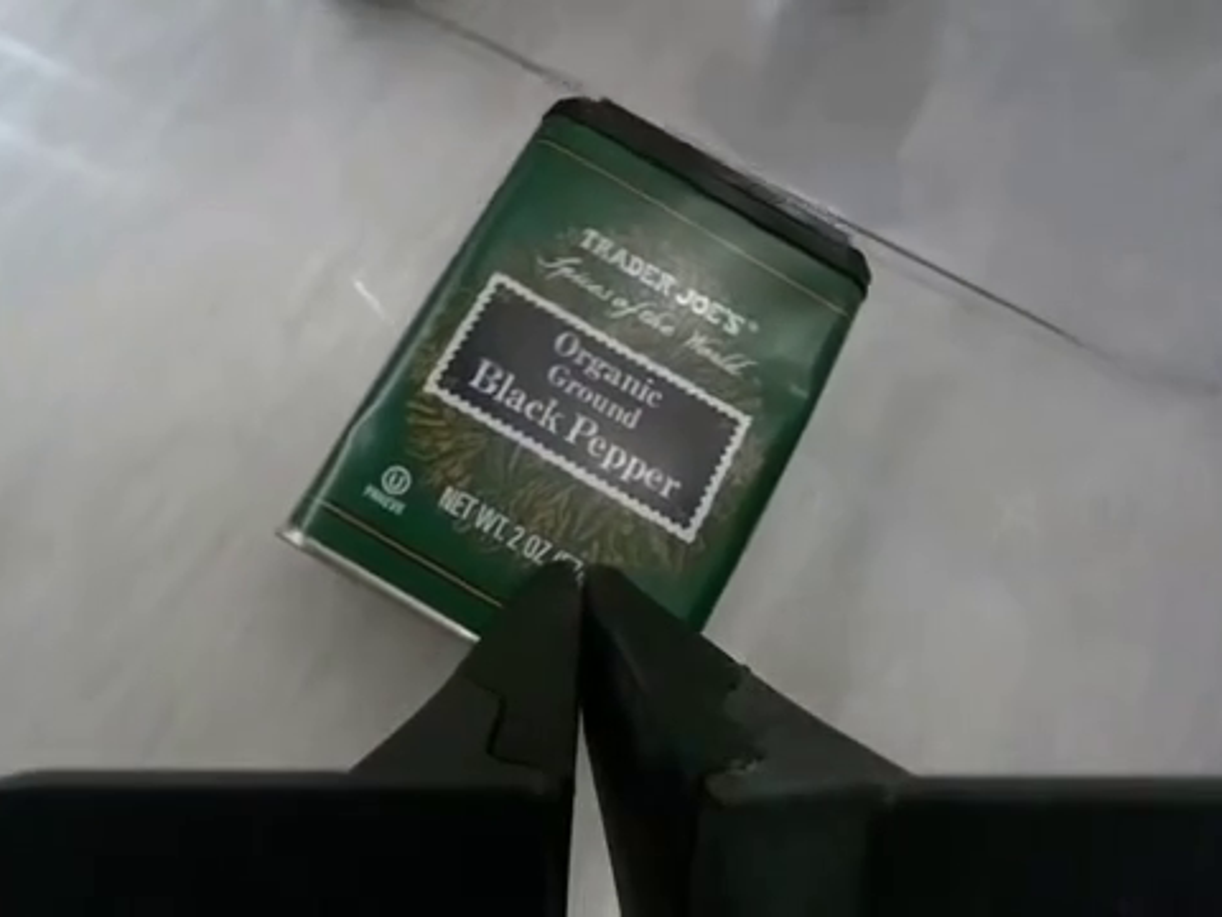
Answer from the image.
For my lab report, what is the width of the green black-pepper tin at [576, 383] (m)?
0.049
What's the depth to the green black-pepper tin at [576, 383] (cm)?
10.2
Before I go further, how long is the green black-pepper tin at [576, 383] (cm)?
7.0
